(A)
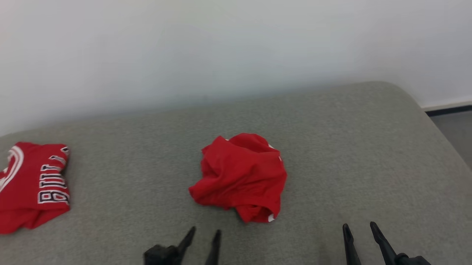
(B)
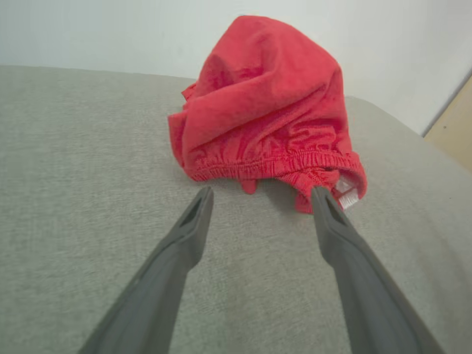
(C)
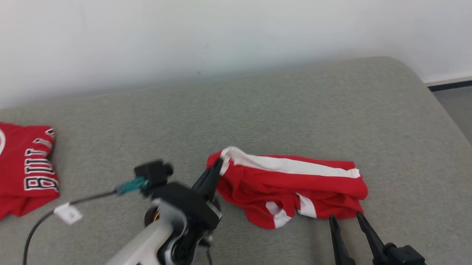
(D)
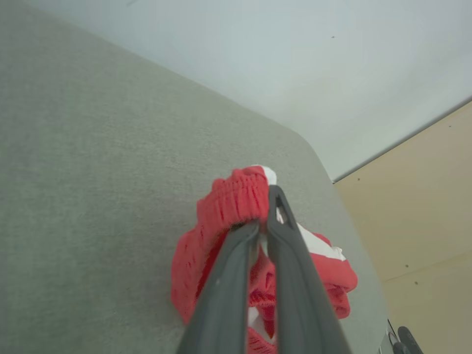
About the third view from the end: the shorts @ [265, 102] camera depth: 16.6 cm
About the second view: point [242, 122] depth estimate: 17.3 cm
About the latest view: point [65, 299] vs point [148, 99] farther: Point [148, 99]
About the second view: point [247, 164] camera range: 19.4 cm
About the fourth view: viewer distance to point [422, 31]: 57.5 cm
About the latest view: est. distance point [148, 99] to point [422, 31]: 71.1 cm
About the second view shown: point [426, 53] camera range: 81.3 cm
